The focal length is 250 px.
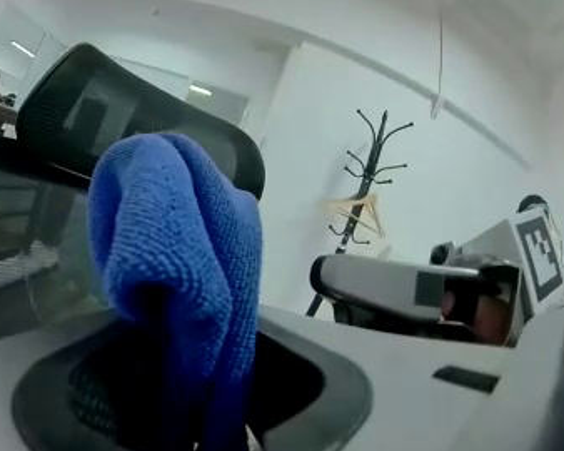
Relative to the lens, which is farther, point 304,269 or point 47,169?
point 304,269

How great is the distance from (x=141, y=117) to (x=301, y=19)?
1.64 m

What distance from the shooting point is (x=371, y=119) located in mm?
1594

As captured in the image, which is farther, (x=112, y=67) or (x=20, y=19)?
(x=20, y=19)

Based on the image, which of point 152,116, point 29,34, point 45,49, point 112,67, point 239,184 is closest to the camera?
point 112,67

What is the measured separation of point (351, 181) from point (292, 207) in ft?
1.32

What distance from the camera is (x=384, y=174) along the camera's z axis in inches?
65.34

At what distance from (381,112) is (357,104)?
17.1 centimetres

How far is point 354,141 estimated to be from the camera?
158.6 centimetres

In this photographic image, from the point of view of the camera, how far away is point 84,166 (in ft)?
0.69

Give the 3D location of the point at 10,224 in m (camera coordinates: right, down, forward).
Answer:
(-0.264, 0.012, 0.158)

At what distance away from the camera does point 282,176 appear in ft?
4.99

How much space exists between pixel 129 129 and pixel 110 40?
396.7 centimetres

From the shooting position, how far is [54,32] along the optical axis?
2001 mm

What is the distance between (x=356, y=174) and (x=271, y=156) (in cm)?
53.6

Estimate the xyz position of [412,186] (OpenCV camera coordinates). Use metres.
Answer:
(0.877, -0.232, 1.715)

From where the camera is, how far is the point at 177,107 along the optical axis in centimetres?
32.8

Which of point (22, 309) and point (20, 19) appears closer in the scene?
point (22, 309)

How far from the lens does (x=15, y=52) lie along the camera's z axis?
1579 mm

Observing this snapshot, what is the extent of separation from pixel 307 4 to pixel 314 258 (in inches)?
64.67

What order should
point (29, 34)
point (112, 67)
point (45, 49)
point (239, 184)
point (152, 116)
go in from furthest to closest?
point (45, 49) > point (29, 34) > point (239, 184) > point (152, 116) > point (112, 67)

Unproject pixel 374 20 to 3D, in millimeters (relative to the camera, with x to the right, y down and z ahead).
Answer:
(748, -1330, 1475)

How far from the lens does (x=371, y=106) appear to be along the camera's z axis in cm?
158.4
